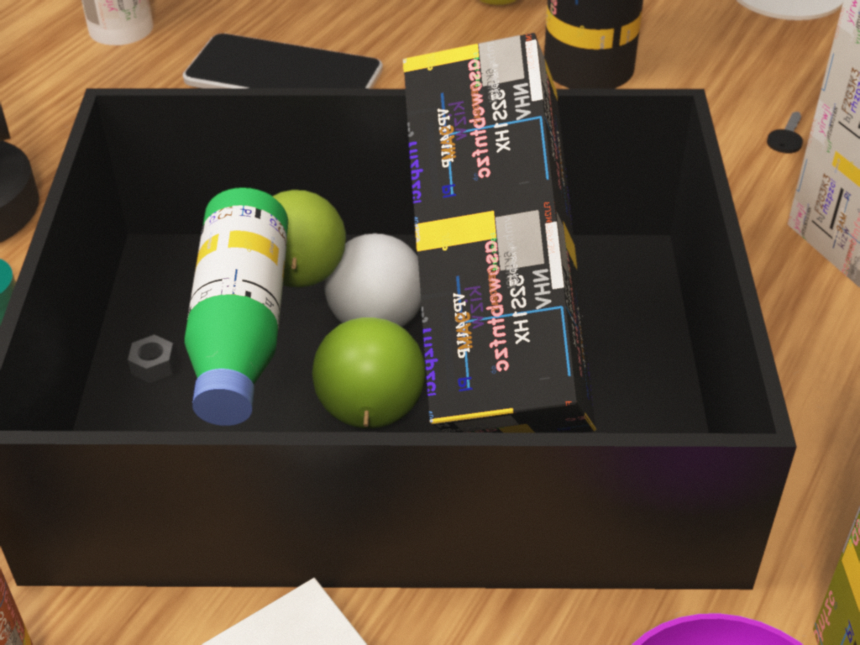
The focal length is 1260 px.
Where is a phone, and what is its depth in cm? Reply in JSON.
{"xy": [277, 65], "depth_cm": 103.5}
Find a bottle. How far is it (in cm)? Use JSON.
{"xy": [235, 301], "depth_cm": 65.5}
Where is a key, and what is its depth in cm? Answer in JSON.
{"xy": [786, 137], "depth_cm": 96.8}
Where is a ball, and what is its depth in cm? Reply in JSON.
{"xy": [375, 281], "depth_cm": 77.1}
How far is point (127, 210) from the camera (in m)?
0.876
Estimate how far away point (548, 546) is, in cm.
65.4
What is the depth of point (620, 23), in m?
0.979
